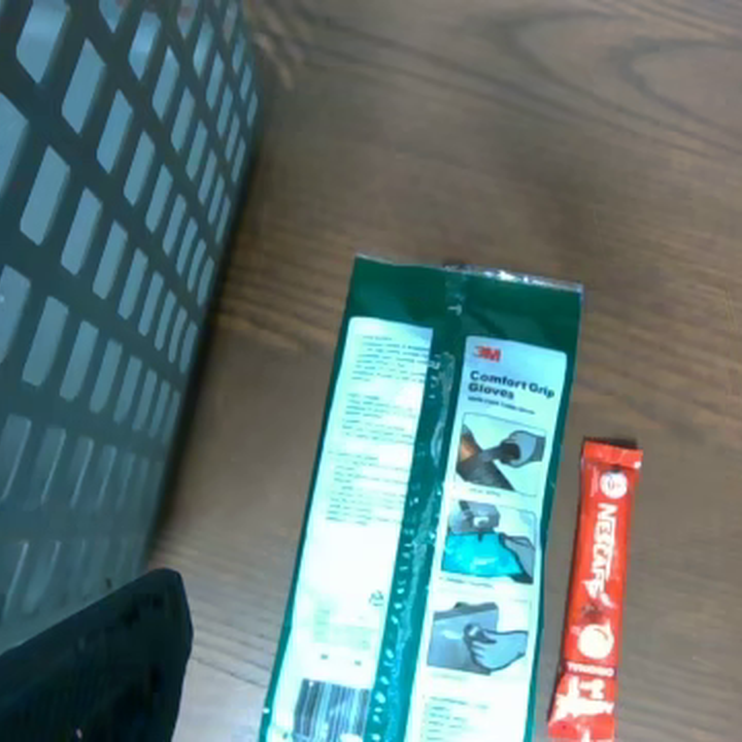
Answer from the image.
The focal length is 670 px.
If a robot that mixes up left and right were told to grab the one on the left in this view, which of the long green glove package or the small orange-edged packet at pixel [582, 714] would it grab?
The small orange-edged packet.
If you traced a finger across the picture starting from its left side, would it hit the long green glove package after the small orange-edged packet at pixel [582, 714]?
No.
